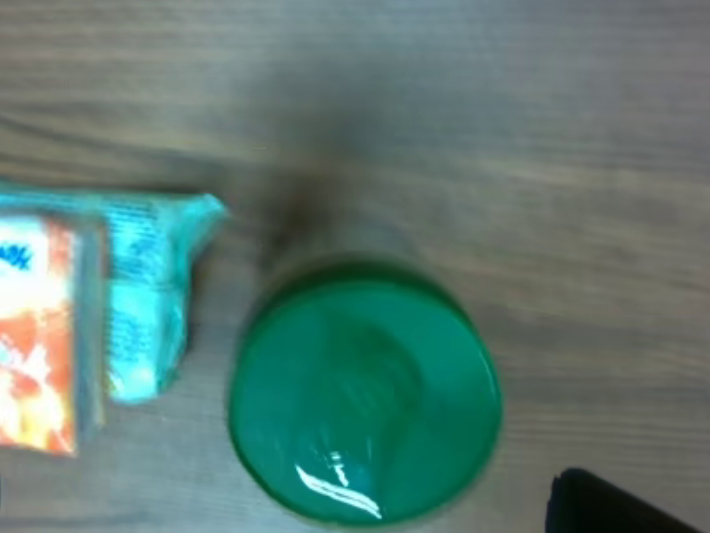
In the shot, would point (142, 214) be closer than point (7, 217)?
No

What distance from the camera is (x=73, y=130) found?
7.67 inches

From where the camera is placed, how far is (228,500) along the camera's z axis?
23.6cm

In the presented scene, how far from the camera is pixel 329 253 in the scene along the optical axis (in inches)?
8.33

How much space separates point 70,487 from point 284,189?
0.521 ft

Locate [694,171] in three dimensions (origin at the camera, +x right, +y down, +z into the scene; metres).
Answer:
(0.114, -0.032, 0.213)

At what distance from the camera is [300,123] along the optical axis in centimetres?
20.0

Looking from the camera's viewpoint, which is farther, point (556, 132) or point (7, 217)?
point (556, 132)

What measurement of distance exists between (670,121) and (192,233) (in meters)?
0.163

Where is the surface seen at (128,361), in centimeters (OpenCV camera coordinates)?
(-7.8, 3.3, 18.9)

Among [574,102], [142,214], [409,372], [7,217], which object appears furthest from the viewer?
[574,102]

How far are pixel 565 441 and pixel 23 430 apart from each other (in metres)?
0.199

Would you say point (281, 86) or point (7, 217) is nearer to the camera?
point (7, 217)

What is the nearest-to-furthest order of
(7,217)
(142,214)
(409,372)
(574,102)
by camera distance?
(409,372), (7,217), (142,214), (574,102)

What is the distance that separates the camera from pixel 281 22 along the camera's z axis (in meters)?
0.191

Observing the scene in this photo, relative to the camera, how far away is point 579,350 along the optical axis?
8.94 inches

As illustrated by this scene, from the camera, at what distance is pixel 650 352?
0.751 ft

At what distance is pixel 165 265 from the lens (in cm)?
18.5

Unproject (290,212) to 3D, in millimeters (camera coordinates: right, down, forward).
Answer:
(-24, -19, 207)

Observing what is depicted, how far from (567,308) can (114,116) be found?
17.7 centimetres

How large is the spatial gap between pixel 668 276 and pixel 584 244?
3.3cm

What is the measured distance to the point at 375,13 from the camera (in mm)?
193

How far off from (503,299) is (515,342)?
0.018m
